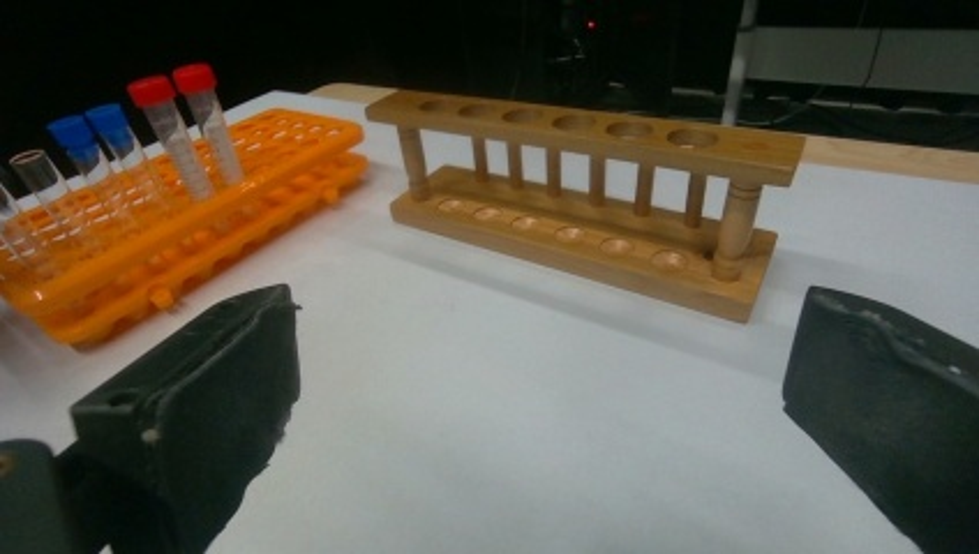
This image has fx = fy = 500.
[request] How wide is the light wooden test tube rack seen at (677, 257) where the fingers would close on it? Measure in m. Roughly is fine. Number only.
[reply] 0.09
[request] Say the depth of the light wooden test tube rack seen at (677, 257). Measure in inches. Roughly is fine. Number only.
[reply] 11
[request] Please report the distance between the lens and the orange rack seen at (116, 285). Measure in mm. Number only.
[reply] 295
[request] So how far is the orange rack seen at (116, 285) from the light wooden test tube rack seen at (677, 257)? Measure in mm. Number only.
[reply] 326
